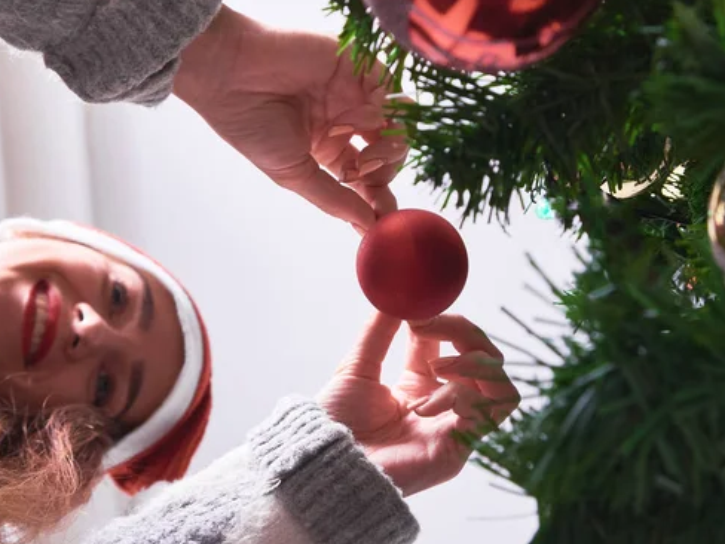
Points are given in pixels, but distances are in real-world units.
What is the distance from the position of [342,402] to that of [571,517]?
0.38 meters

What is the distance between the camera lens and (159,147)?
117 cm

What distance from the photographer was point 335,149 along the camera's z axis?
24.4 inches

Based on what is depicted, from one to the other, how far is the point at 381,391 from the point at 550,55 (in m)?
0.37

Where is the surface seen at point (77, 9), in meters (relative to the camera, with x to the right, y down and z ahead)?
(-0.17, -0.16, 0.50)

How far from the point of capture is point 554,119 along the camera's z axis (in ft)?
1.02

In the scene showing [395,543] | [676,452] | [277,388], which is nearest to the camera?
[676,452]

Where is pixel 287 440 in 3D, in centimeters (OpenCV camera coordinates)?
(-5, 12, 57)

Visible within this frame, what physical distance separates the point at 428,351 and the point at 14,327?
0.31 meters

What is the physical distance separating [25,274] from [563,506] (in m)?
0.51

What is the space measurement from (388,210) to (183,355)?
0.24 m

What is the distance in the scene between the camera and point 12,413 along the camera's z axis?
63 centimetres

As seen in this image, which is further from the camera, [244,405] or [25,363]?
[244,405]

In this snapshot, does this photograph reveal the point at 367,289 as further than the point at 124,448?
No

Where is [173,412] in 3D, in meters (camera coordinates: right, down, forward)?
(-0.16, 0.12, 0.70)

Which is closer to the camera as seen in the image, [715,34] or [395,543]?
[715,34]

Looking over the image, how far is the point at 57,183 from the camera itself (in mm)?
1160

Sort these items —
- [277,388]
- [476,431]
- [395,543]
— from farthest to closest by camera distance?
[277,388] > [395,543] > [476,431]

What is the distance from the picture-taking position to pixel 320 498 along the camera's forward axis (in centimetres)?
55

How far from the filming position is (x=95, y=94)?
530 mm

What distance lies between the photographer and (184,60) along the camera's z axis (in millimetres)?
590

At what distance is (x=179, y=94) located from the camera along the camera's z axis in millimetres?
608

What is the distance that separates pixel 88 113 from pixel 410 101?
98cm
